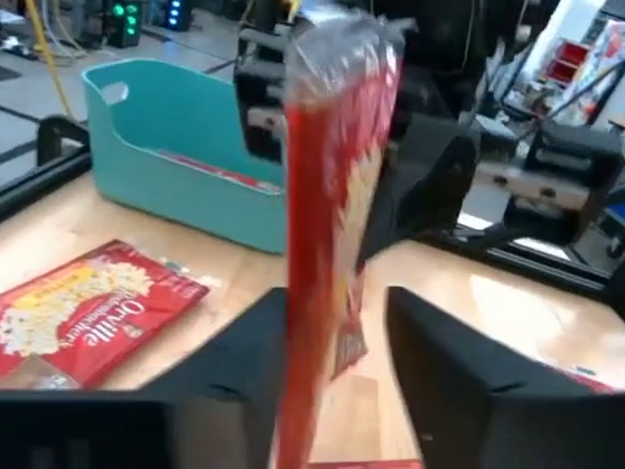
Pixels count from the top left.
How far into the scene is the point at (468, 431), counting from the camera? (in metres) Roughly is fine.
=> Depth: 0.07 m.
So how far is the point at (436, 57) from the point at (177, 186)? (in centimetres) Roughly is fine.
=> 28 cm or so.
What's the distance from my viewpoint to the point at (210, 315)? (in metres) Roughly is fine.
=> The depth is 0.34 m.
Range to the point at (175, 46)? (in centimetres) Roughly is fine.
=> Roughly 459 cm from the viewpoint.
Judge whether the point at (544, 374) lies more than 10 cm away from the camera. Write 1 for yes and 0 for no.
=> 0
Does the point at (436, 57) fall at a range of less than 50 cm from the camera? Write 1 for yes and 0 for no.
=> 1
